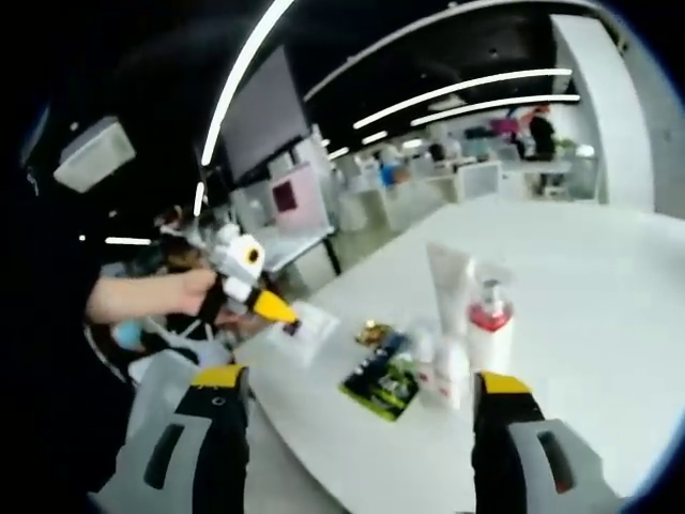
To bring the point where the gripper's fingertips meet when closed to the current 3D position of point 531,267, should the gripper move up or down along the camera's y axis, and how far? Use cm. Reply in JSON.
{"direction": "up", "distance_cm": 5.9}

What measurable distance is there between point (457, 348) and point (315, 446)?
0.730 feet

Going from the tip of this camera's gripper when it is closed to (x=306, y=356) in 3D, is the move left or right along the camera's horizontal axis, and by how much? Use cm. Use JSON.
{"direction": "left", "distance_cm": 6.5}

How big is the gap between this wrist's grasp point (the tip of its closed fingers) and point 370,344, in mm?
274

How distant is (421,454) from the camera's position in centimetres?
18.4

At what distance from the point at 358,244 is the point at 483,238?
8.852 feet

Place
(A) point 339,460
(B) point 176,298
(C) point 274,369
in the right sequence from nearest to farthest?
(A) point 339,460, (B) point 176,298, (C) point 274,369

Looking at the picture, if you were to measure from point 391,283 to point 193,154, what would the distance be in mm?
4230

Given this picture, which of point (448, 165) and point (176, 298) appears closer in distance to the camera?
point (176, 298)

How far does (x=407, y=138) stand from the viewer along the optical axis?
14.473 ft

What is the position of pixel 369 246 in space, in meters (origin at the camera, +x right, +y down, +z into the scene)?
(0.185, -0.295, 3.059)

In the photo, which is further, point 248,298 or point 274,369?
point 274,369

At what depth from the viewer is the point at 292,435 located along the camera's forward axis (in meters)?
0.253

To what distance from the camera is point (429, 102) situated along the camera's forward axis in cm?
375.5

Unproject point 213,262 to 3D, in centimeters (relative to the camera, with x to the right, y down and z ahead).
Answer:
(-21.2, -0.9, 29.0)

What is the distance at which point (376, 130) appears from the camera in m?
4.464

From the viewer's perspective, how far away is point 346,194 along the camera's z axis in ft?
11.778

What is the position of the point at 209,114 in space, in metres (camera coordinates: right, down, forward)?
(-2.041, -2.152, 2.109)

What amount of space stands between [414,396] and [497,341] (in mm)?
140

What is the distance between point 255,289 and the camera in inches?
9.98

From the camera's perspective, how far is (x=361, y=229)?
3.895 metres

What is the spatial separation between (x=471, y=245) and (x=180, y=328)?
173.8cm

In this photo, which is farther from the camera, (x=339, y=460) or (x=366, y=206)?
(x=366, y=206)

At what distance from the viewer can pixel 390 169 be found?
2.886m

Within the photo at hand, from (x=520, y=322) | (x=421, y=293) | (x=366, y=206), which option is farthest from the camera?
(x=366, y=206)

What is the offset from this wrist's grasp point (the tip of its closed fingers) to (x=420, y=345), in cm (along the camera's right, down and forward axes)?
(5.3, 2.2, 8.7)

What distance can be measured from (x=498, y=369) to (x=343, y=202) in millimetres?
3685
